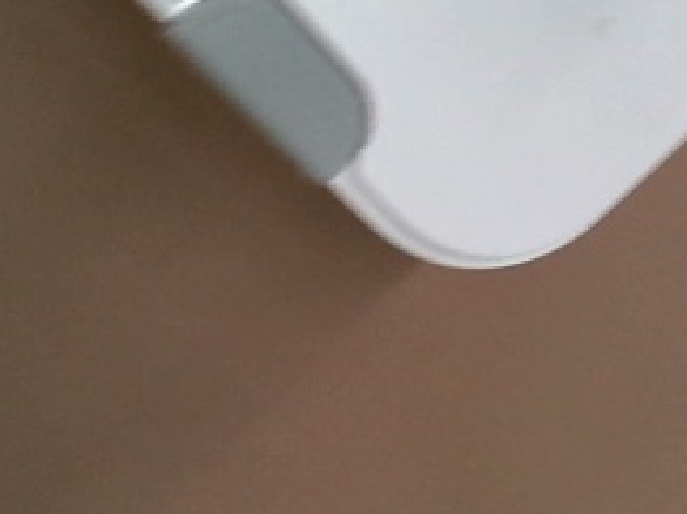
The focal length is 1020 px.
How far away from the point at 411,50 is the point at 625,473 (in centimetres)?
37.8

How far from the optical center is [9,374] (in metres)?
0.500

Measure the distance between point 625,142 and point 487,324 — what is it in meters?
0.208

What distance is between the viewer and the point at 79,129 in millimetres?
474

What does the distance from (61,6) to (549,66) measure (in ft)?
0.700

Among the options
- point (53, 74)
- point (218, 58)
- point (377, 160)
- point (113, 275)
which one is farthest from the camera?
point (113, 275)

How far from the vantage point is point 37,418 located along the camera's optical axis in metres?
0.511

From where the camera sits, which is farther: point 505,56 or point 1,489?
point 1,489

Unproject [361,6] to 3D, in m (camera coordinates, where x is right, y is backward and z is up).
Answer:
(0.007, -0.327, 0.075)

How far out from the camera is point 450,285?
542 millimetres

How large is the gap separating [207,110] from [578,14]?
0.196m

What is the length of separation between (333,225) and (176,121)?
0.086 metres

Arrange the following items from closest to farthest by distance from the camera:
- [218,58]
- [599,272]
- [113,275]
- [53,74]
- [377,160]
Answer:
1. [218,58]
2. [377,160]
3. [53,74]
4. [113,275]
5. [599,272]

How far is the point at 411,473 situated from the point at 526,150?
273 millimetres

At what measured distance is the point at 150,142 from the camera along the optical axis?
0.483m

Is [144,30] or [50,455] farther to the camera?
[50,455]

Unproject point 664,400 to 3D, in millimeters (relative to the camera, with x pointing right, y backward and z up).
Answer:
(198, -604, -87)

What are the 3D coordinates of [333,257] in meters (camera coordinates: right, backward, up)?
(-0.004, -0.521, -0.001)

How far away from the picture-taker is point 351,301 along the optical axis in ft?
1.741

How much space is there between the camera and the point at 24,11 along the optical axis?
45.5cm

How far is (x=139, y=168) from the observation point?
48.5 centimetres

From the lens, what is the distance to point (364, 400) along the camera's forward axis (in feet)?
1.811

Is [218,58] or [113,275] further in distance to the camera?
[113,275]
